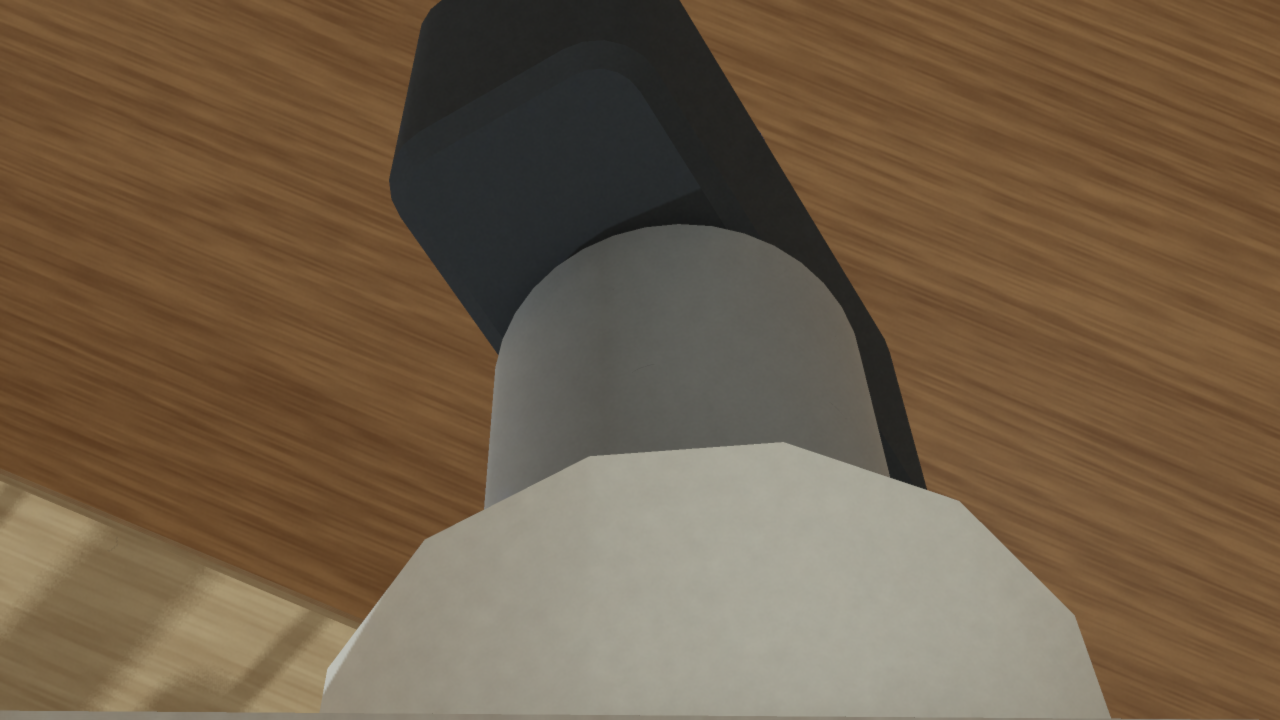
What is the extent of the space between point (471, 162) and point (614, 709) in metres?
0.116

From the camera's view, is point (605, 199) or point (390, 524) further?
point (390, 524)

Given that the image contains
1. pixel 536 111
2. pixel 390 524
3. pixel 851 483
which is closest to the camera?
pixel 851 483

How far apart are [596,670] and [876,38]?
124.5 cm

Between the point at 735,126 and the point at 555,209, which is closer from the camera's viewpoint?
the point at 555,209

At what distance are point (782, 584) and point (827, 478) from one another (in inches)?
0.73

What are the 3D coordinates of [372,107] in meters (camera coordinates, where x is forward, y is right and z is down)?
(1.363, -0.174, -0.164)

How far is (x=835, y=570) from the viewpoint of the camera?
0.545ft

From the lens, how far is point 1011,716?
157 millimetres

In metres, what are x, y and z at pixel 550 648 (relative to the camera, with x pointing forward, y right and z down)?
(0.160, -0.007, 0.022)

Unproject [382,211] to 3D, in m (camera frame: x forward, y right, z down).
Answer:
(1.355, -0.167, -0.096)

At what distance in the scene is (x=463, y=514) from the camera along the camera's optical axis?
52.48 inches

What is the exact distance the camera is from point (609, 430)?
0.215m

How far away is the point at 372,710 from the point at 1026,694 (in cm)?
5.3

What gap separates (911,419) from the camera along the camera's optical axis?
1339 millimetres

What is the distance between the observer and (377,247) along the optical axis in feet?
4.436

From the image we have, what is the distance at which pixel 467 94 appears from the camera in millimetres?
256

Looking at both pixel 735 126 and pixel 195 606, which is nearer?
pixel 735 126

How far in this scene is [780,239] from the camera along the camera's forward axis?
10.92 inches

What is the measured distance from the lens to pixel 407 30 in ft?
4.489

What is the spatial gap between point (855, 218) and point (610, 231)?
1.107 metres

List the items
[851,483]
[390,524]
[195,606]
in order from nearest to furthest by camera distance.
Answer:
1. [851,483]
2. [195,606]
3. [390,524]

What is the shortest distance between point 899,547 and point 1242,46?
1269mm
